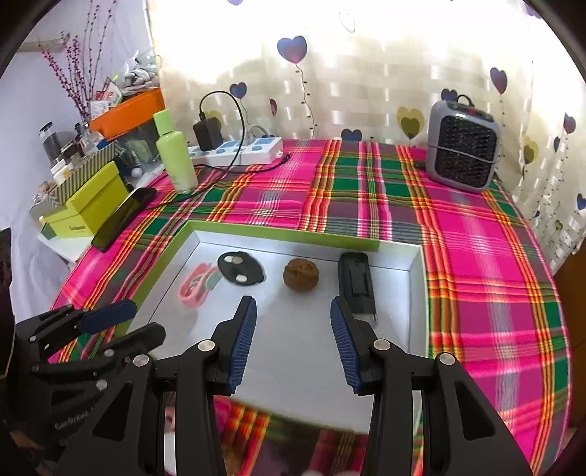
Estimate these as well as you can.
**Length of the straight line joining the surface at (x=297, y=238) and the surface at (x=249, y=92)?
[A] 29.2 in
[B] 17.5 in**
B

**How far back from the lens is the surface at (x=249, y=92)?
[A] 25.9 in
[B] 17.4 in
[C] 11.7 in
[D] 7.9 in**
B

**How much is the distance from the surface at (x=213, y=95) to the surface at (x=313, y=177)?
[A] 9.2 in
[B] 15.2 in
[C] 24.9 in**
B

